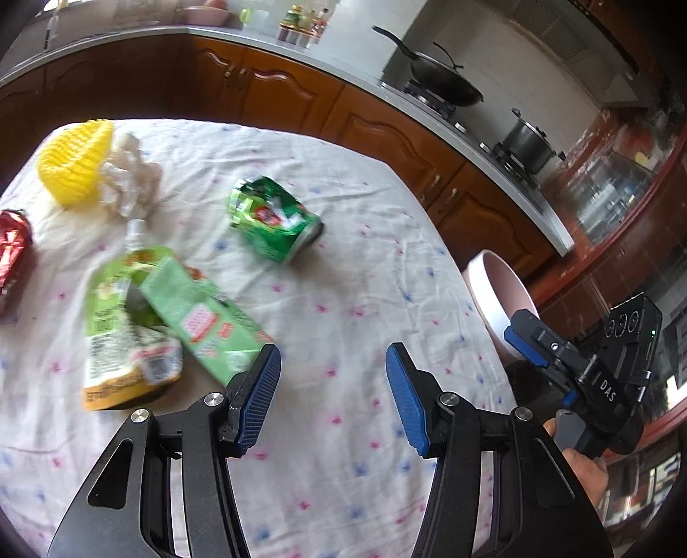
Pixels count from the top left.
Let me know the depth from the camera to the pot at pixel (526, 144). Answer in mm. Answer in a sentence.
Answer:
Looking through the camera, the pot at pixel (526, 144) is about 699 millimeters away.
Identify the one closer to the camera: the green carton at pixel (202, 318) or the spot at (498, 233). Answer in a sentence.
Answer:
Measured from the camera, the closer of the green carton at pixel (202, 318) and the spot at (498, 233) is the green carton at pixel (202, 318).
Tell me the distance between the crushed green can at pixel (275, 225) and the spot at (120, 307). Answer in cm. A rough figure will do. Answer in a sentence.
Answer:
The vector from the crushed green can at pixel (275, 225) to the spot at (120, 307) has a length of 14 centimeters.
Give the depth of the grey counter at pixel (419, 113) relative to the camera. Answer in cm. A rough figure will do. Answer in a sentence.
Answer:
From the viewpoint of this photo, the grey counter at pixel (419, 113) is 64 centimeters away.
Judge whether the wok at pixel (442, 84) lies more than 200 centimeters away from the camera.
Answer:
no
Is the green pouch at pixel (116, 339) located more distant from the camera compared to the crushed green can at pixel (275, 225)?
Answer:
no
